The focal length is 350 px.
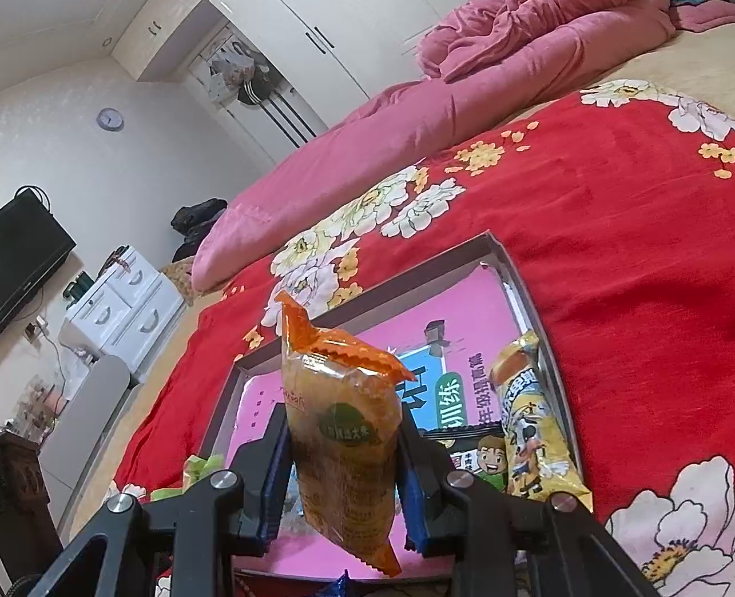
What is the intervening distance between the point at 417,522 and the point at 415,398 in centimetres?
16.4

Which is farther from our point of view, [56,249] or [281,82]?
[281,82]

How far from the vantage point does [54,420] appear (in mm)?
941

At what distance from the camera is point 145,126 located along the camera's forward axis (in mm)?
2177

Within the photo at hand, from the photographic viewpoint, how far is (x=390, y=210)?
0.467 m

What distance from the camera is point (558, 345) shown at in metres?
0.186

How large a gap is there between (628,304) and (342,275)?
30.6 cm

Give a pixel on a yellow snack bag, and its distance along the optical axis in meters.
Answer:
(531, 425), 0.131 meters

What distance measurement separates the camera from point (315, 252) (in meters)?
0.550

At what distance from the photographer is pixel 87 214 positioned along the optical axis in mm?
1594

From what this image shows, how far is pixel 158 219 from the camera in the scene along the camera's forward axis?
2.070 m

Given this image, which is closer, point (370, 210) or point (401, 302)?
point (401, 302)

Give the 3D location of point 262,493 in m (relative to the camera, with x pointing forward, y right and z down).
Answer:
(0.070, -0.024, 0.046)

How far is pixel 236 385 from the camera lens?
36.1 cm

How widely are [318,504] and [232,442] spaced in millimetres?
249

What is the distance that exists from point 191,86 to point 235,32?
0.742 meters

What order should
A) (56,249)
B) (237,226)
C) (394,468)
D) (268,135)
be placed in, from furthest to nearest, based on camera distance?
(268,135) → (56,249) → (237,226) → (394,468)

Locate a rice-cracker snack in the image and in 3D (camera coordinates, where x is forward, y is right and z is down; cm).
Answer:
[345,437], at (9.2, -0.6, 3.8)

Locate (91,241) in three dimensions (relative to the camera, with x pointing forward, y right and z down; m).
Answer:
(1.585, -1.610, -0.375)
